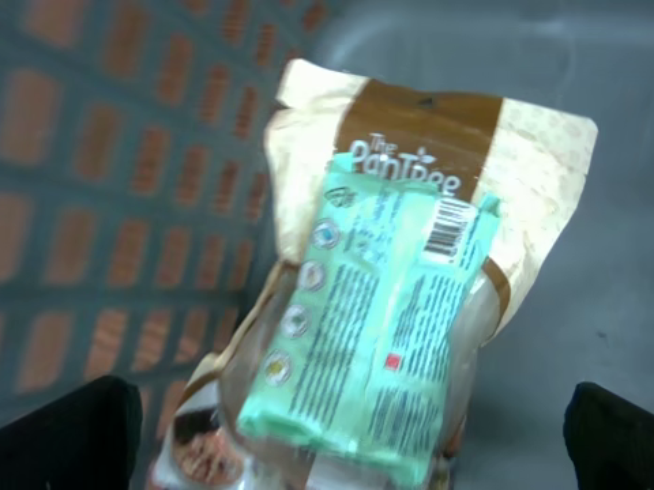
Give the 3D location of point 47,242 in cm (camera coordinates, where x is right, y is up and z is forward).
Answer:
(-9.0, 0.1, 14.6)

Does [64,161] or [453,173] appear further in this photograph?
[453,173]

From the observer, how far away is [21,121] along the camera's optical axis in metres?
0.132

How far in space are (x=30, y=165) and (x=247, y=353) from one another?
114mm

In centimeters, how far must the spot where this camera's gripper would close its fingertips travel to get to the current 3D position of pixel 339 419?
8.0

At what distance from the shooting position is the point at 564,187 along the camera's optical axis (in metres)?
0.195

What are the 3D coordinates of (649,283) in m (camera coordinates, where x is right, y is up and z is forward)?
(0.141, -0.017, 0.185)

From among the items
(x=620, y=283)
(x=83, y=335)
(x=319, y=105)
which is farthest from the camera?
(x=319, y=105)

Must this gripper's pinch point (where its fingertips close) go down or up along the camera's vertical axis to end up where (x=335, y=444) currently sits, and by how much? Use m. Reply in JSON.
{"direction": "down", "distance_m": 0.042}

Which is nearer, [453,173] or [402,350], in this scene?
[402,350]

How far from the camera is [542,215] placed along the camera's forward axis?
0.642 feet

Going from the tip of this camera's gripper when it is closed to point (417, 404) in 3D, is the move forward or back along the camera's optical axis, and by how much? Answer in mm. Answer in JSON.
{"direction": "forward", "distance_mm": 72}

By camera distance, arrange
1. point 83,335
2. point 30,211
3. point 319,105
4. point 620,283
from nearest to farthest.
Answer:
point 30,211, point 83,335, point 620,283, point 319,105

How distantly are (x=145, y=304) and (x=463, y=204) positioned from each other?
0.139 meters

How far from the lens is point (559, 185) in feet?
0.638

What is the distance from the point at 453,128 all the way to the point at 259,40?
0.101 m

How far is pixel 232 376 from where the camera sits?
0.687ft

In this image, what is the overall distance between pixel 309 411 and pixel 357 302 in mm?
46

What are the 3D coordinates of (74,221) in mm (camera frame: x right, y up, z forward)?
(-85, 8, 152)

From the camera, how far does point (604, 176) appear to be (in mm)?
194

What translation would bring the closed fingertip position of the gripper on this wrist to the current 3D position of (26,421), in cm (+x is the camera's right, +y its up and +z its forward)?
(-5.1, 0.6, -2.3)

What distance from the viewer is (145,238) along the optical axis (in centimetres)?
17.7

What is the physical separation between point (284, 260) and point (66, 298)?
8.6cm

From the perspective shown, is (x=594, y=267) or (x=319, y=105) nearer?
(x=594, y=267)

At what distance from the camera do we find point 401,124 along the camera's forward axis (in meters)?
0.208

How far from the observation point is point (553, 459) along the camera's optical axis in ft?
0.633

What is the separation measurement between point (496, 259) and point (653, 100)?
0.100m
